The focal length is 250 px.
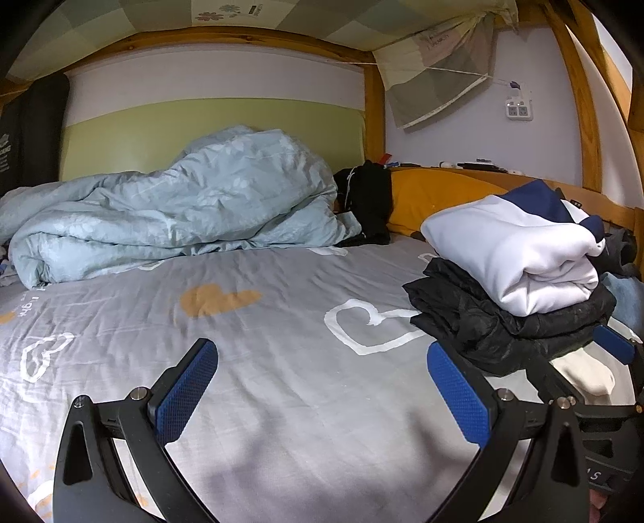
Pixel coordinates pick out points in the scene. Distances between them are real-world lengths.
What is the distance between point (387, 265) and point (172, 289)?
429mm

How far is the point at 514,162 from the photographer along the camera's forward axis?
0.59 metres

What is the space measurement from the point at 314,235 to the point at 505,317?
0.51 m

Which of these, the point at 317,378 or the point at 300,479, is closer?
the point at 300,479

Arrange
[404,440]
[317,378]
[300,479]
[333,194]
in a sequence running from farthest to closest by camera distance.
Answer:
[333,194]
[317,378]
[404,440]
[300,479]

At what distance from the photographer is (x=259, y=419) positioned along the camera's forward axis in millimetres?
169

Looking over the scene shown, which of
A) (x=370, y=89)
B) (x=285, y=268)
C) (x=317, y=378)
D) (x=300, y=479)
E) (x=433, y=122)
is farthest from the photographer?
(x=370, y=89)

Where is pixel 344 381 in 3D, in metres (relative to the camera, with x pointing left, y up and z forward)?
(-0.023, -0.108, 0.216)

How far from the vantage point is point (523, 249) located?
0.17m

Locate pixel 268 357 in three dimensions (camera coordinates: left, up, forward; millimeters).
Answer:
(53, -92, 239)

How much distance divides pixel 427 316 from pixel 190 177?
64.1cm

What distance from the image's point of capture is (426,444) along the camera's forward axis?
0.14 metres

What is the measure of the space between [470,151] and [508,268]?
2.673 feet

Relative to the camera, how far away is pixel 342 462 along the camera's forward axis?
13.4cm

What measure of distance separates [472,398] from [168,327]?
33.9 cm

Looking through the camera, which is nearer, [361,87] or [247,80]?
[247,80]

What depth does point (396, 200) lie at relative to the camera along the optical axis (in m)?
0.81

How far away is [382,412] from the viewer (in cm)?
17.7

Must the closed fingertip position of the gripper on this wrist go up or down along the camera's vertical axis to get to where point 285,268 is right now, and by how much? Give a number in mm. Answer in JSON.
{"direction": "up", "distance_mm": 33}

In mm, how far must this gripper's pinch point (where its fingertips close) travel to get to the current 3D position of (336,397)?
106

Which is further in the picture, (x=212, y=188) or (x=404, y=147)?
(x=404, y=147)

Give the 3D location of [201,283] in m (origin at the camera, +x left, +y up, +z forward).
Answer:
(0.222, -0.028, 0.423)

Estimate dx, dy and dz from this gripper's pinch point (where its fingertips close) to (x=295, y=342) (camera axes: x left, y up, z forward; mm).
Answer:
(28, -47, 132)

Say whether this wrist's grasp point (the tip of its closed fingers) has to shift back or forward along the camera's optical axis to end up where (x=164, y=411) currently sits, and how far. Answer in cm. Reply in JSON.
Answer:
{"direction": "back", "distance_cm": 7.2}

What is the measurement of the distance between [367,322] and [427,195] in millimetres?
574

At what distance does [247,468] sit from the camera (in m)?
0.12

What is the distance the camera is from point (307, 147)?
0.65 m
